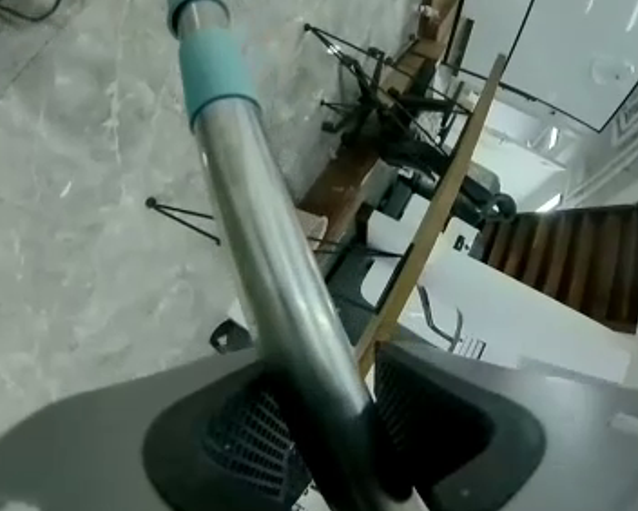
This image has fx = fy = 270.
### How far away from the viewer does the point at <568, 272> sit?
214.1 cm

### how far apart the point at <568, 272> and the point at <125, 310>
340.4 cm

### Which is nearer to us in this shot, the point at <256, 2> or the point at <473, 283>?
the point at <256, 2>

### Which lies at the greater depth: the point at <125, 310> or the point at <580, 276>?
the point at <580, 276>

### What distance separates the point at <153, 363> from the camera?
115.9 cm

### Now find how far the point at <256, 2> is from the point at <153, 363>.
148.5 cm

### i need the depth for the point at <327, 49>
104.0 cm

